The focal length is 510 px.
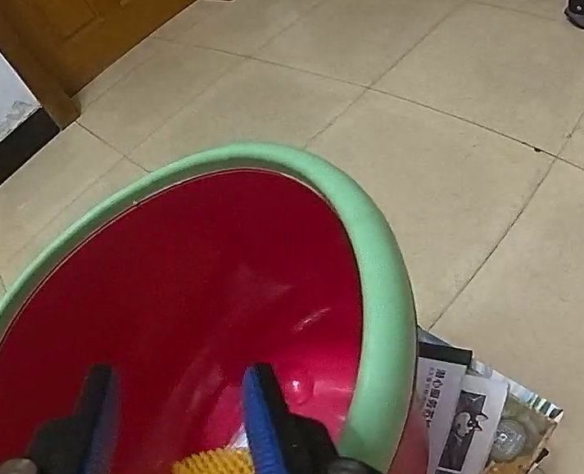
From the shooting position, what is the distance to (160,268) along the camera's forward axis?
1.069 feet

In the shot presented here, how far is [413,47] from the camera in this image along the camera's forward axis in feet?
4.112

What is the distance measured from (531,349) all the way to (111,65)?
187.5 centimetres

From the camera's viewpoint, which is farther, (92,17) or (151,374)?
(92,17)

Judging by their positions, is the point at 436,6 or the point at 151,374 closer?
the point at 151,374

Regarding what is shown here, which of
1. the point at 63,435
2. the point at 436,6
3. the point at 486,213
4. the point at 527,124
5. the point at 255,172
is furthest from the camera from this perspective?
the point at 436,6

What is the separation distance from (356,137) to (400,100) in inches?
6.02

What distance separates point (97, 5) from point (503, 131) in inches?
63.46

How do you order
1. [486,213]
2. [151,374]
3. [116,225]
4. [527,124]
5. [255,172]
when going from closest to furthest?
[255,172]
[116,225]
[151,374]
[486,213]
[527,124]

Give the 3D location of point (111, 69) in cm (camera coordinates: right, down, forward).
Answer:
(-71.0, -69.7, 188.2)

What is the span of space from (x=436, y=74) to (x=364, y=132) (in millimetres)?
257

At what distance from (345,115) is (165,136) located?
20.98 inches

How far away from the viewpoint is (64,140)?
1611 mm

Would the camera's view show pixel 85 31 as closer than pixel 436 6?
No

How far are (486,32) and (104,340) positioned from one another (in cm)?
125.1

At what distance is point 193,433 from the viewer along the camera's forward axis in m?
0.404

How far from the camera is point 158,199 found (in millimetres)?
293

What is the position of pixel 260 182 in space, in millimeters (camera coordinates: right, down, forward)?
(-16, -28, 259)

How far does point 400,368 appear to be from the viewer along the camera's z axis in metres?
0.157

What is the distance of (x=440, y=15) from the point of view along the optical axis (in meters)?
1.318

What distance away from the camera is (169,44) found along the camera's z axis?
1.817 meters

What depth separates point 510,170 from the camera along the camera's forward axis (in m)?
0.885

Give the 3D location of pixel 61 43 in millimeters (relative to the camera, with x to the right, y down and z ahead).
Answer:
(-872, -780, 1730)
